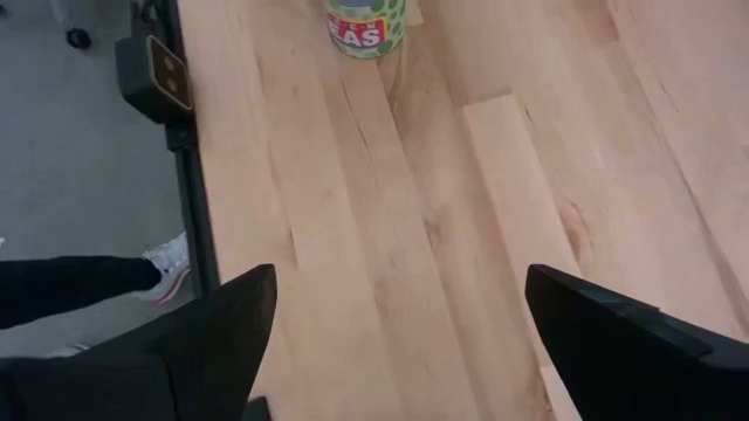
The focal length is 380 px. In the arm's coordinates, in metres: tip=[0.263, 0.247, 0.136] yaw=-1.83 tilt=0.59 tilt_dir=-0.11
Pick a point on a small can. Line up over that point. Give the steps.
Small can: pixel (365, 21)
Going straight down, the gripper lands at: (407, 289)
Error right in the picture ≈ -0.026 m
Error up in the picture ≈ 0.179 m
Picture right, in the arm's axes = (cos(yaw), sin(yaw)) = (cos(-1.83), sin(-1.83)) = (-0.256, -0.967)
Picture up, in the arm's axes = (-sin(yaw), cos(yaw)) = (0.967, -0.256)
Move = error right × picture right + error up × picture up = -0.026 × (-0.256, -0.967) + 0.179 × (0.967, -0.256) = (0.180, -0.021) m
Goal = tip + move = (0.263, 0.247) + (0.180, -0.021) = (0.443, 0.226) m
Distance to move = √(0.180² + (-0.021)²) = 0.181 m
Lined up before the move (within 0.02 m)? 0.181 ≥ 0.02, so no
